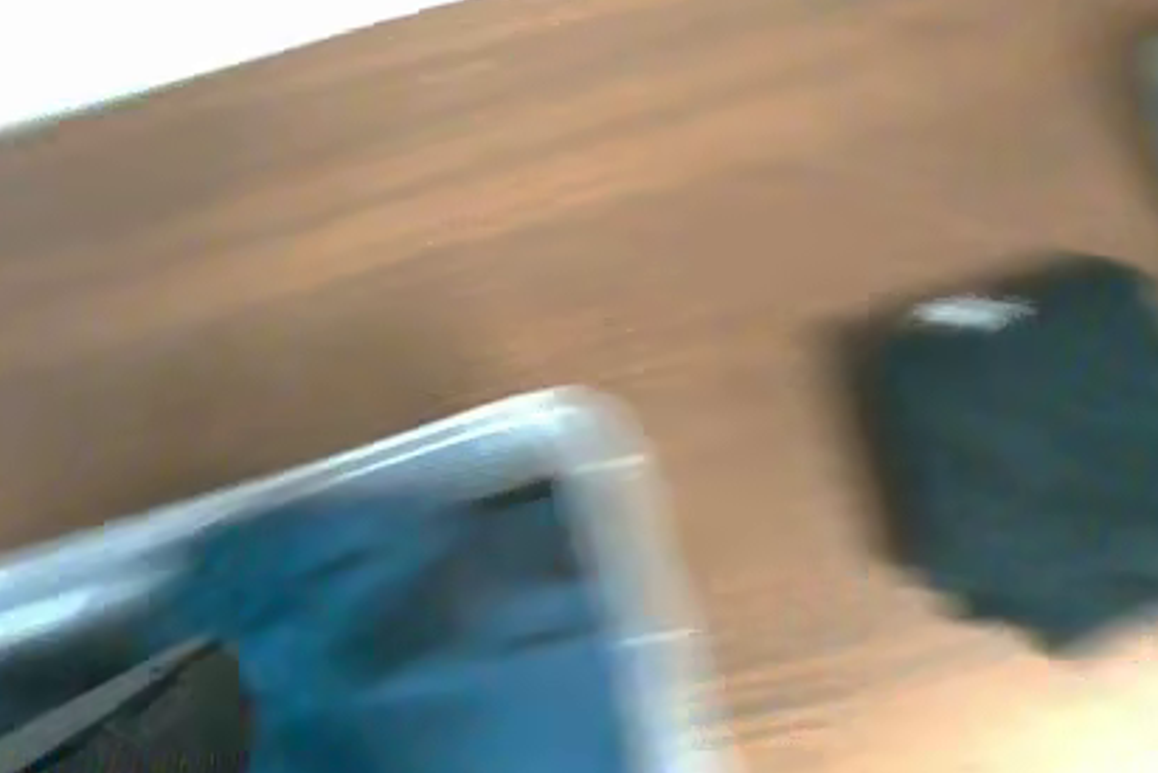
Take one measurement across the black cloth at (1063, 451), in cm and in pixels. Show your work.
Actual size: about 15.4 cm
Endpoints: (1009, 278), (1115, 616)
Size in the image = sqrt((1115 - 1009)^2 + (616 - 278)^2) = 354 px
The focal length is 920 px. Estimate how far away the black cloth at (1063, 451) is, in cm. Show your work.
Depth = focal length * actual size / size in the image = 920 * 15.4 / 354 = 40.0 cm
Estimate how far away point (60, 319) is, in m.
0.47
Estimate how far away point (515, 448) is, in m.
0.43
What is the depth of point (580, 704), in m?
0.37
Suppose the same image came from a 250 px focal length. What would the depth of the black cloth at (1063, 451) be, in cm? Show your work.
Depth = focal length * actual size / size in the image = 250 * 15.4 / 354 = 10.9 cm
